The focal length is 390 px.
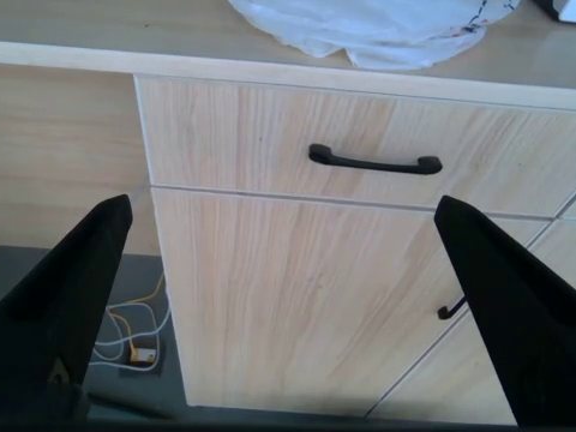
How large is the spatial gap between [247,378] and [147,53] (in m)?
0.70

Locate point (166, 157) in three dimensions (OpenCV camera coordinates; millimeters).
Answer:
(-118, -56, 384)

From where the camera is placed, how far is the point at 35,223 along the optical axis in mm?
1172

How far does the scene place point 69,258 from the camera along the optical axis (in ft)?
0.30

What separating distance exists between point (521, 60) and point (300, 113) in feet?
0.67

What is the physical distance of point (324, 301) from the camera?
59.9 centimetres

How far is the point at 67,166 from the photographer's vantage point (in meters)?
1.01

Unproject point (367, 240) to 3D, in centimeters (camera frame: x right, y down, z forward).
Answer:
(9.5, 3.0, 49.2)

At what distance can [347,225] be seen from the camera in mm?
469

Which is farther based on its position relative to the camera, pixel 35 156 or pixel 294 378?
pixel 35 156

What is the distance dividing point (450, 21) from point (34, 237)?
4.296 ft

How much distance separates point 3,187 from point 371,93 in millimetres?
1119

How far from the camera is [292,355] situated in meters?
0.75

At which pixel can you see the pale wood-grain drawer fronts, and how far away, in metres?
(270,276), 0.545 metres

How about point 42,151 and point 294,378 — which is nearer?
point 294,378

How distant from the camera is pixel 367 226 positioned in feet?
1.55

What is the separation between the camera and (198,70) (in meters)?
0.32

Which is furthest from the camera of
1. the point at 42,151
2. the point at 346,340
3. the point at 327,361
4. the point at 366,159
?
the point at 42,151
